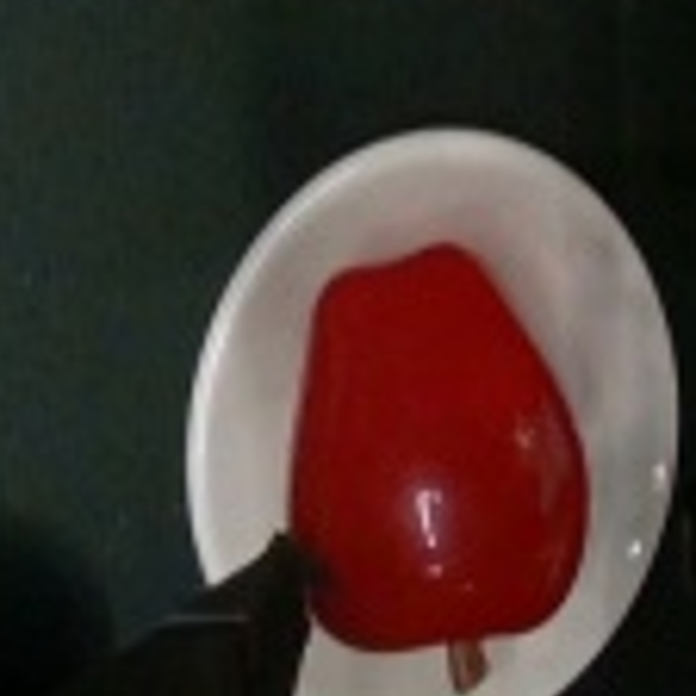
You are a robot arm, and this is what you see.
So how far away from us is the little white dish near (x=264, y=288) in this picture? I need it in cm.
I'd say 18 cm.
Pixel (x=46, y=90) and the little white dish near (x=264, y=288): distance? I need it in cm.
They're about 4 cm apart.
what is distance of pixel (x=170, y=407) to the camera
I need it in cm.
Somewhere near 19 cm.
